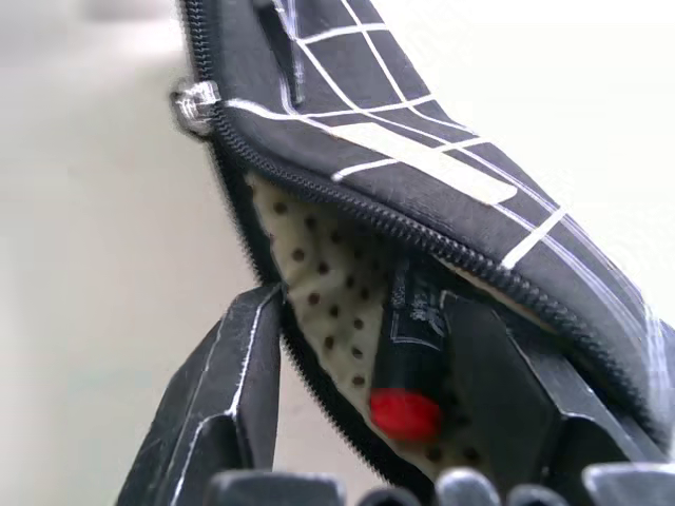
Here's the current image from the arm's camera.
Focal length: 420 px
Measured point to point, the red marker at (406, 405) and pixel (57, 291) are 118 mm apart.
Relative to the camera, the red marker at (406, 405) sits at a depth of 92 mm.
The estimated distance from pixel (315, 369) to pixel (410, 328) is 25 mm.
From the camera's viewpoint, the farther of pixel (410, 111) and pixel (410, 328) is pixel (410, 111).
The distance between the lens and pixel (518, 215) is 83 mm.
Pixel (657, 484) is at a depth of 53 mm.
Pixel (315, 369) has a depth from the camera of 99 mm.
Looking through the camera, pixel (57, 291) is about 137 mm away.
